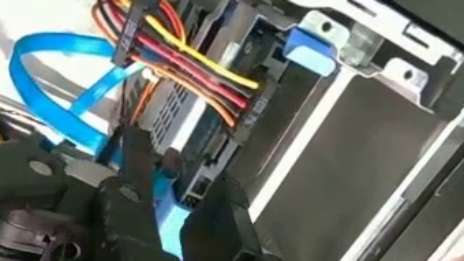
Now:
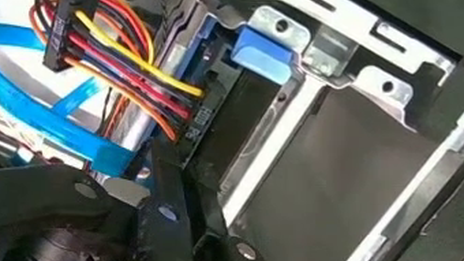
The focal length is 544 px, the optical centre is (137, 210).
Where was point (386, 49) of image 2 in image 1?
[413, 46]
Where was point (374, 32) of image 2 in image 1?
[405, 32]
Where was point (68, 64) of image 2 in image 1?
[133, 61]
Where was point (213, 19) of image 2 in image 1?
[262, 20]
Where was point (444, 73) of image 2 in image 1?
[456, 63]
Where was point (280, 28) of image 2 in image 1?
[325, 28]
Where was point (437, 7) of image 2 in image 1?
[457, 12]
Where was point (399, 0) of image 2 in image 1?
[428, 7]
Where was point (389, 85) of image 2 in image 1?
[409, 73]
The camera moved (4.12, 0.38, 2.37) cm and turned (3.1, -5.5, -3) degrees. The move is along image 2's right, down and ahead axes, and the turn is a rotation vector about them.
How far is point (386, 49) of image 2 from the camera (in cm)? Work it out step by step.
Same point in image 1: (413, 46)
Lens distortion: small
Corrected for the turn = (413, 46) rotated by (-3.1, 5.5, 3) degrees = (486, 86)
Parallax in x = 486 - 386 = 100 px
Pixels from centre = 486 - 137 = 349 px
Depth = (focal length * move right - pixels from centre * move ahead) / parallax = (544 * 4.12 - 349 * 2.37) / 100 = (2241.28 - 827.13) / 100 = 1414.15 / 100 = 14.1 cm
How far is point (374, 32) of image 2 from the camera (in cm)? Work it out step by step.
Same point in image 1: (405, 32)
Lens distortion: small
Corrected for the turn = (405, 32) rotated by (-3.1, 5.5, 3) degrees = (477, 71)
Parallax in x = 477 - 374 = 103 px
Pixels from centre = 477 - 137 = 340 px
Depth = (focal length * move right - pixels from centre * move ahead) / parallax = (544 * 4.12 - 340 * 2.37) / 103 = (2241.28 - 805.8) / 103 = 1435.48 / 103 = 13.9 cm
